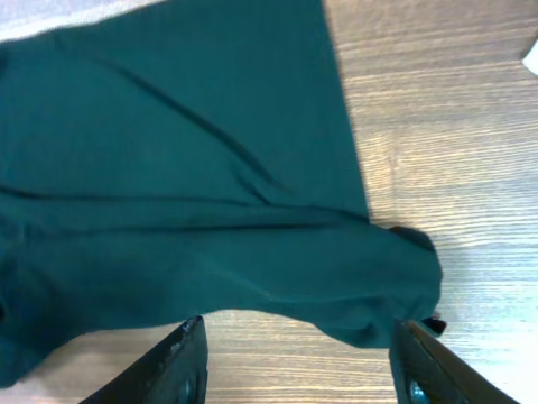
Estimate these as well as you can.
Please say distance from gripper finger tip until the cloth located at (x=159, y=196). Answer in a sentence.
From the end effector fingertips to the cloth located at (x=159, y=196) it is 27.3 cm.
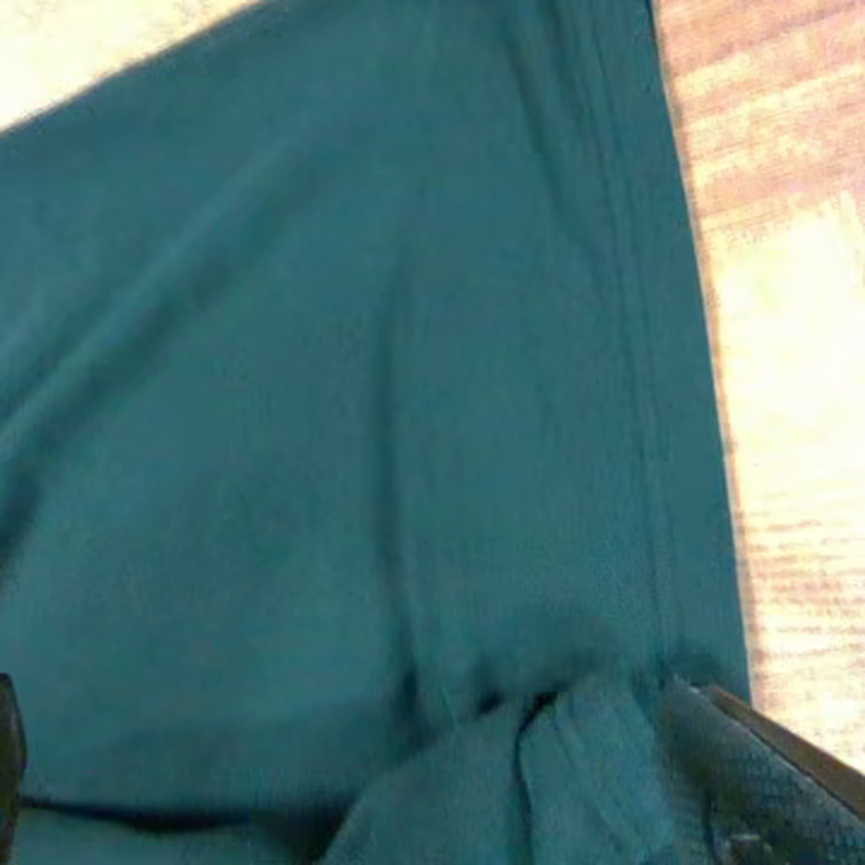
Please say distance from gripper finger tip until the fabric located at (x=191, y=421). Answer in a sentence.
From the end effector fingertips to the fabric located at (x=191, y=421) it is 17.5 cm.
